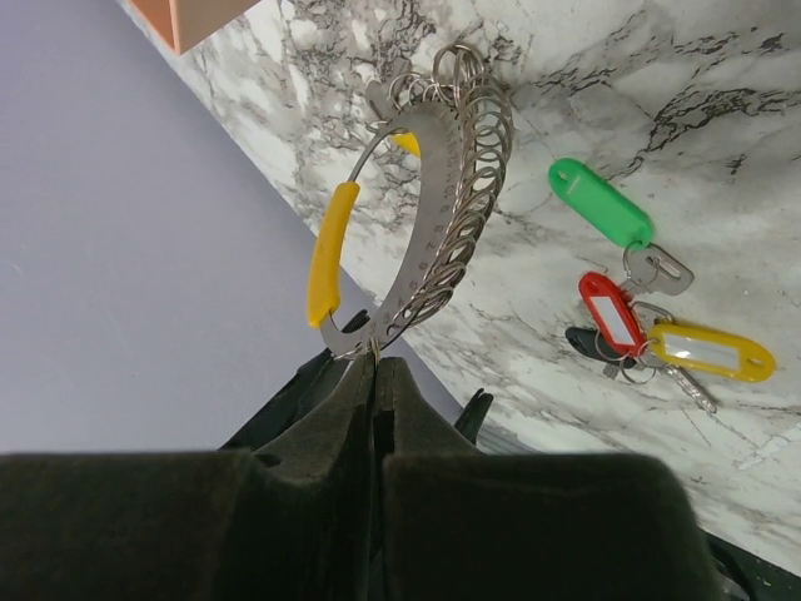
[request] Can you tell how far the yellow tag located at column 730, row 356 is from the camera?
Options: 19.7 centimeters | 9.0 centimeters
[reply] 19.7 centimeters
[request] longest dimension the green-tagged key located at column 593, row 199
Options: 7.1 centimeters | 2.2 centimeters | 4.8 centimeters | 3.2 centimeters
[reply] 4.8 centimeters
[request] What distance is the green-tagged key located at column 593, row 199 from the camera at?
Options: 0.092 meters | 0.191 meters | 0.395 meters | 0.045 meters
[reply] 0.191 meters
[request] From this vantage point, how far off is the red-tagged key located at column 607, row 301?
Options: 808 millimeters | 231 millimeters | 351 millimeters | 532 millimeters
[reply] 231 millimeters
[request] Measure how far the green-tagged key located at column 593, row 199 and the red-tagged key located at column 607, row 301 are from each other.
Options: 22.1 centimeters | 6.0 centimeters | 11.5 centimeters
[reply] 6.0 centimeters
